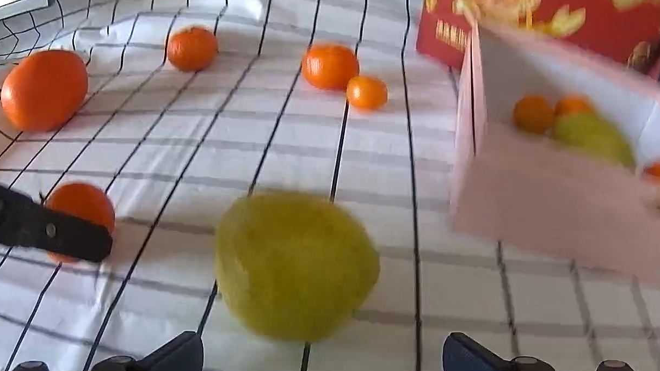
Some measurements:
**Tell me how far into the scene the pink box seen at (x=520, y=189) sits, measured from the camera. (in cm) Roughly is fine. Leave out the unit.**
18

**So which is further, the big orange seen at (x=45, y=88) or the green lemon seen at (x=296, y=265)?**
big orange

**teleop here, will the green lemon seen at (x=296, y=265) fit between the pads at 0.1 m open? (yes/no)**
Yes.

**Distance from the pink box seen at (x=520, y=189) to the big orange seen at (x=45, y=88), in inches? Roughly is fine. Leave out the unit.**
13

